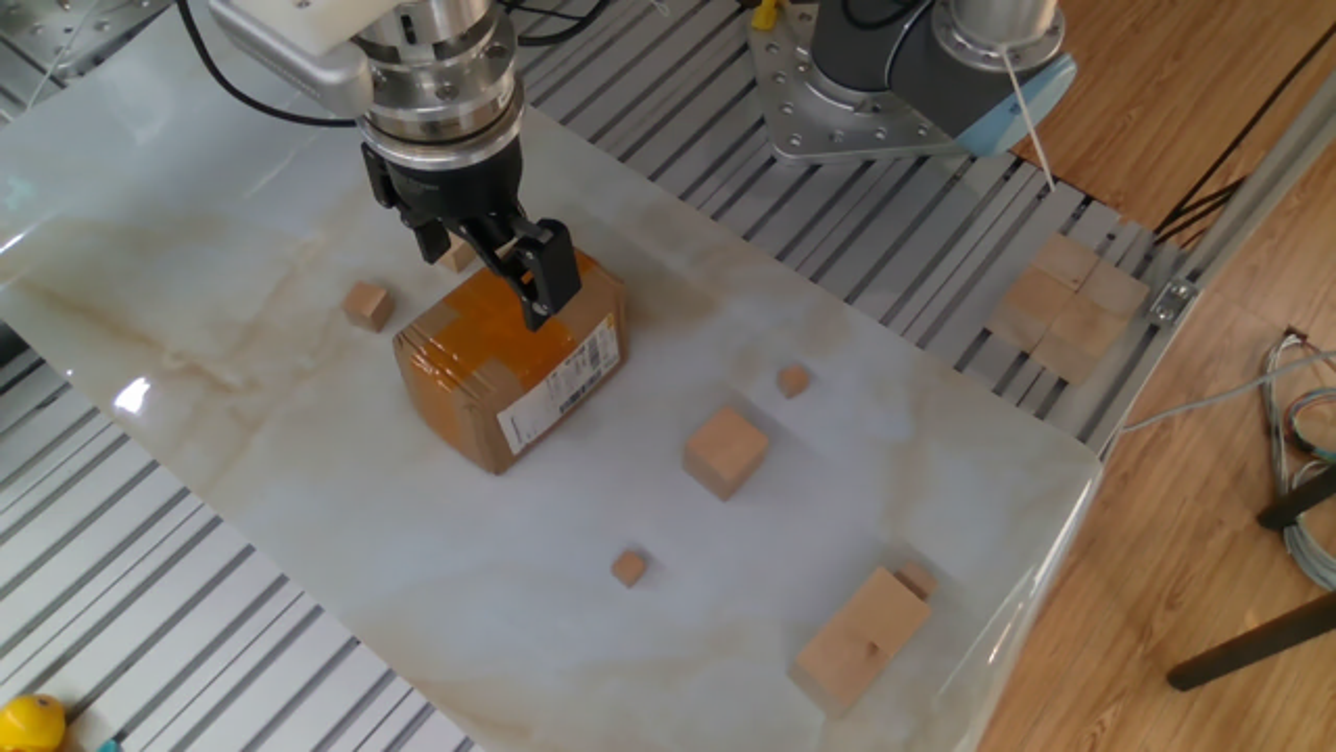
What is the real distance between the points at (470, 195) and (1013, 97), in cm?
54.4
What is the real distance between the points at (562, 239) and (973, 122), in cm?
49.3
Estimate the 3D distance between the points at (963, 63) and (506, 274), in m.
0.488
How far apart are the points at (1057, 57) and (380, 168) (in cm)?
59.7
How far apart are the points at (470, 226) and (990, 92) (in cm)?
52.2
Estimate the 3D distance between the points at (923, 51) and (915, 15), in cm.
3.5
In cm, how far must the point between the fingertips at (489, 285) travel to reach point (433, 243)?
4.7
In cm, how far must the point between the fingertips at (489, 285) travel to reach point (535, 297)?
7.1
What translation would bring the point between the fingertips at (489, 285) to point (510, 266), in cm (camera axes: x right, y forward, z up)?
2.6, -7.2, 0.5
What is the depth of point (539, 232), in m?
0.542
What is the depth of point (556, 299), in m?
0.576
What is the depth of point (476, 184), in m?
0.516
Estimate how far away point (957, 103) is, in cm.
87.8
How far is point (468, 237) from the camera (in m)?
0.561
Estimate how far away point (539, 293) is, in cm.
57.3
